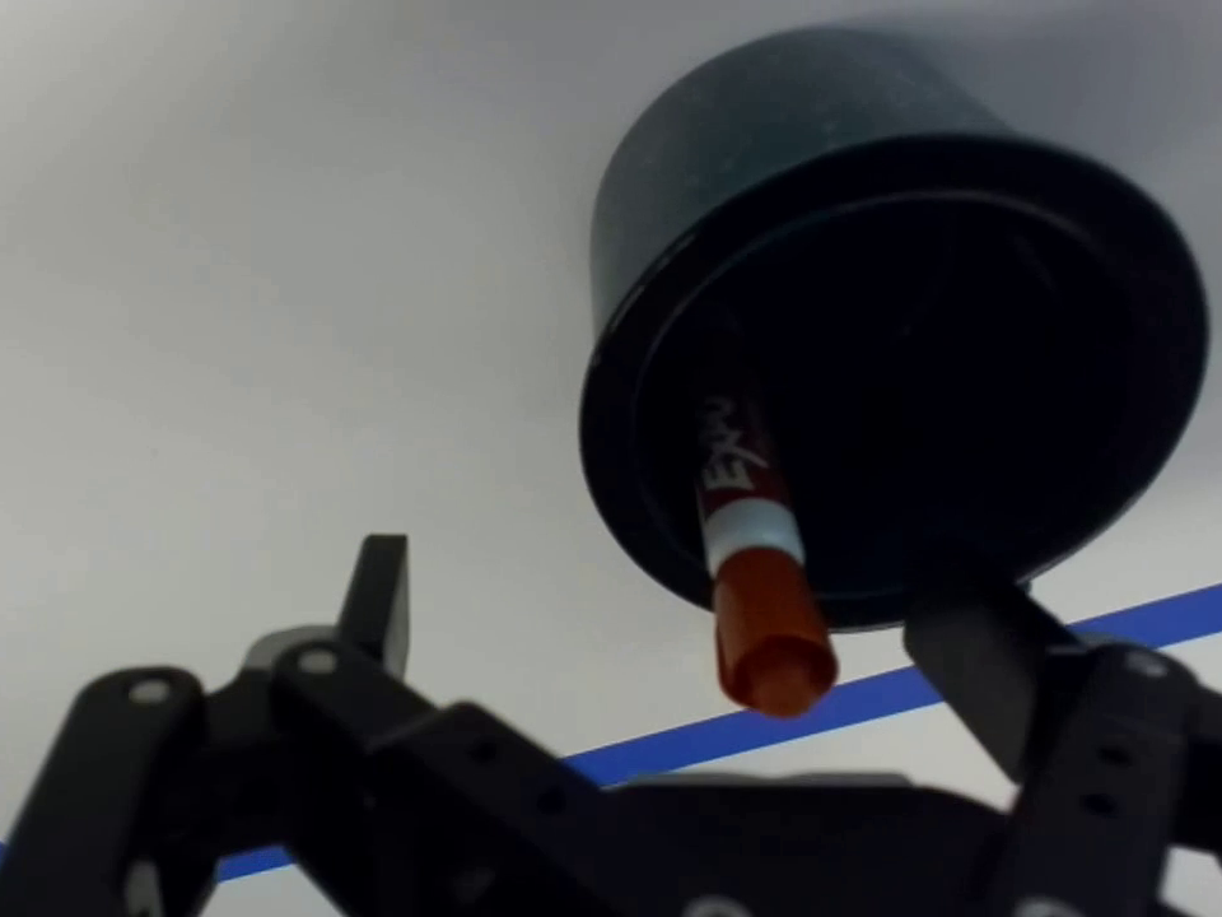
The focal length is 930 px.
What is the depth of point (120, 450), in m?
0.29
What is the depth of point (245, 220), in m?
0.25
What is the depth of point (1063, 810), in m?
0.08
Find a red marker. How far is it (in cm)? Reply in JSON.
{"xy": [759, 611], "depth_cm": 15.0}
